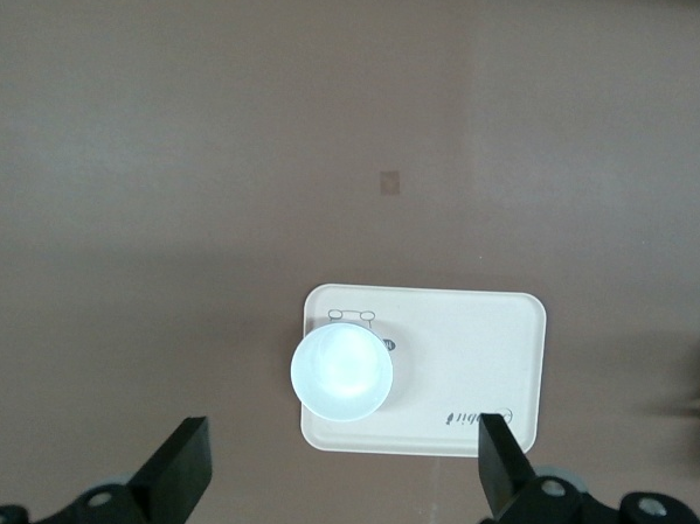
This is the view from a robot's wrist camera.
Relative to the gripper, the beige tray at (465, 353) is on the right.
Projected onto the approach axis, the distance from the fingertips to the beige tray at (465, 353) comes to 0.413 metres.
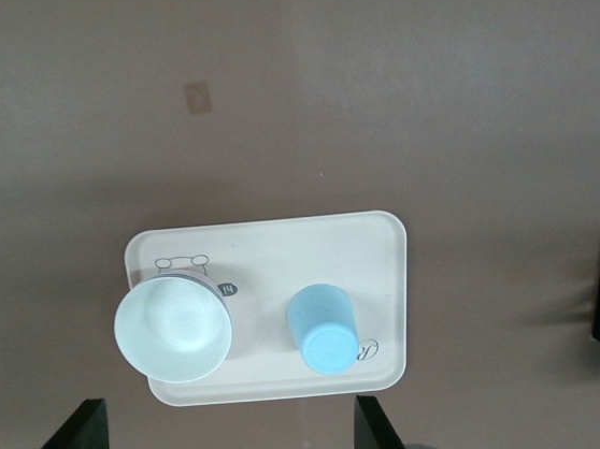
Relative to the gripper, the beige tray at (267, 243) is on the right.
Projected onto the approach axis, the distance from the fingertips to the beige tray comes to 0.298 metres.
